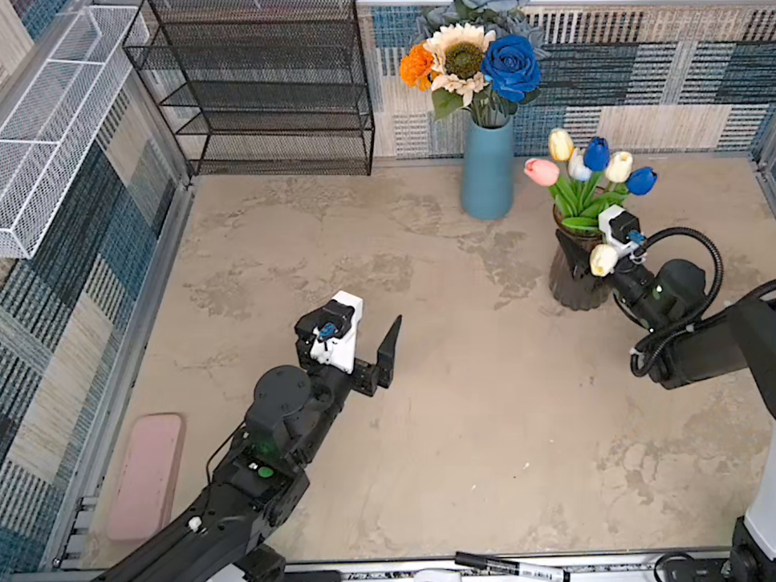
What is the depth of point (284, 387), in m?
0.61
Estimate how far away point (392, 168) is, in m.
1.24
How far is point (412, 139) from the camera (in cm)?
124.0
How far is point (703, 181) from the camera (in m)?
1.22
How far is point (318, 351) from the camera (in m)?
0.71
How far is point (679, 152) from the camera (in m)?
1.29
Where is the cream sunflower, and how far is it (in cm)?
(459, 59), 78.0 cm
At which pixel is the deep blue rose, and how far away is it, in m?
(514, 65), 0.706 m
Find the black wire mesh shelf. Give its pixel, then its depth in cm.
(261, 85), 113.0 cm
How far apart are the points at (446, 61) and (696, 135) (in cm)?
70.4
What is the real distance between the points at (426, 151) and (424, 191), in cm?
11.3
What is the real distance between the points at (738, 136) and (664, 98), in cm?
20.3
